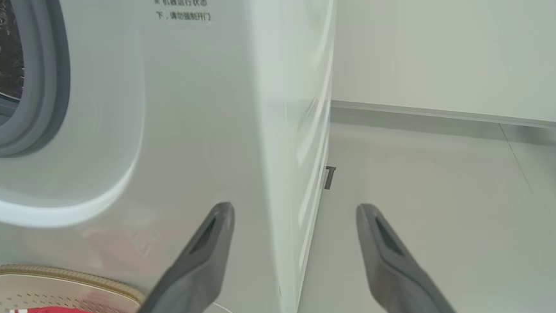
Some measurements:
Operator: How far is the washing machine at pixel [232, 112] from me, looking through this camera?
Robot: 19.7 cm
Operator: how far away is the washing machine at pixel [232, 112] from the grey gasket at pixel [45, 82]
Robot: 14.7 cm
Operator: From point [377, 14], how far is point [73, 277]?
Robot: 74.4 cm
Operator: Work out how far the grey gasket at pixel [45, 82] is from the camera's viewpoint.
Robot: 23.4 cm
